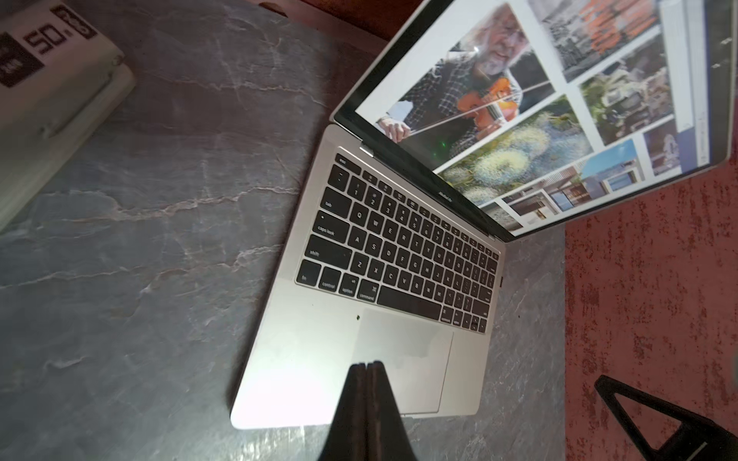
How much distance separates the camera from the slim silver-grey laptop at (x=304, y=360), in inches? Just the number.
7.7

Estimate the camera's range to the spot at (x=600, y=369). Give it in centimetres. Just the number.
53.7

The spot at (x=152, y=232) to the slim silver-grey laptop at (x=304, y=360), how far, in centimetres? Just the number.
12.8

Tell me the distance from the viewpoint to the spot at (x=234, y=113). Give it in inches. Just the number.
6.9

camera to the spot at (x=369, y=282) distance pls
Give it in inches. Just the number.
9.1

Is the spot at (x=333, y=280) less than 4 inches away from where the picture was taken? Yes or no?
No.

